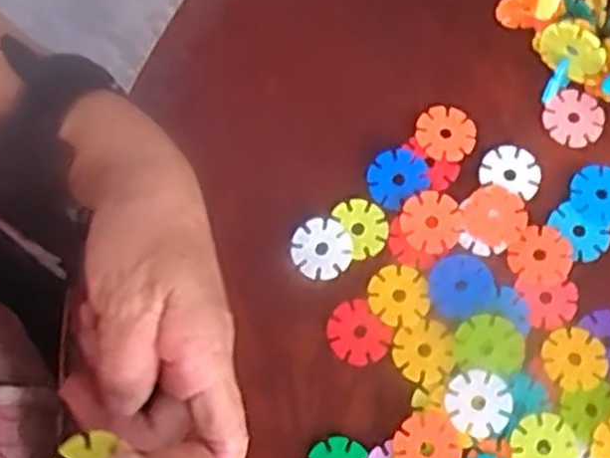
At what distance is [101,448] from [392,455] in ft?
0.500

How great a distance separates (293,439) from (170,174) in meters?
0.146

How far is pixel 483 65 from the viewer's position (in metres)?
0.429

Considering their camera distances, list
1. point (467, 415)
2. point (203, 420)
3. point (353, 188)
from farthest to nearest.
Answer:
point (353, 188) > point (467, 415) > point (203, 420)

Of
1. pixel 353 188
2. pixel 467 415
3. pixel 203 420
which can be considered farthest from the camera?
pixel 353 188

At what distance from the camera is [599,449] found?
1.203ft

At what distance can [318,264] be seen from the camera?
1.320 ft

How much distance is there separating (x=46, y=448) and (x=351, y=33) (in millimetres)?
276

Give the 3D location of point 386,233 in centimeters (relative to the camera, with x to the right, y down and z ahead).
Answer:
(4.2, 0.2, 40.6)

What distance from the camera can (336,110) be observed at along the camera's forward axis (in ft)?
1.406

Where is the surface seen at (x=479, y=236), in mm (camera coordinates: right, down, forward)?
(90, 4, 404)

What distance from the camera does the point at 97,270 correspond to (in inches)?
11.85

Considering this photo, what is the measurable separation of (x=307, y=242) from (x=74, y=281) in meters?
0.117

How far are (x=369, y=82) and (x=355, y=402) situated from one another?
6.84 inches

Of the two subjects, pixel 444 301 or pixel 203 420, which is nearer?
pixel 203 420

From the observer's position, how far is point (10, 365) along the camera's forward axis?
40.9 centimetres

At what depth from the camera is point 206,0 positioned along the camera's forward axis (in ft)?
1.470

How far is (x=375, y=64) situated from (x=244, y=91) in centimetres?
7.4

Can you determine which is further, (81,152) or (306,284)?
(306,284)

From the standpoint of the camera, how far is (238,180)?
413 millimetres

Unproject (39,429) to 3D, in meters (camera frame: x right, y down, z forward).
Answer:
(-0.135, 0.102, 0.400)

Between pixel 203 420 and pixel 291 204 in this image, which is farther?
pixel 291 204

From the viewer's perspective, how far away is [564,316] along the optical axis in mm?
391
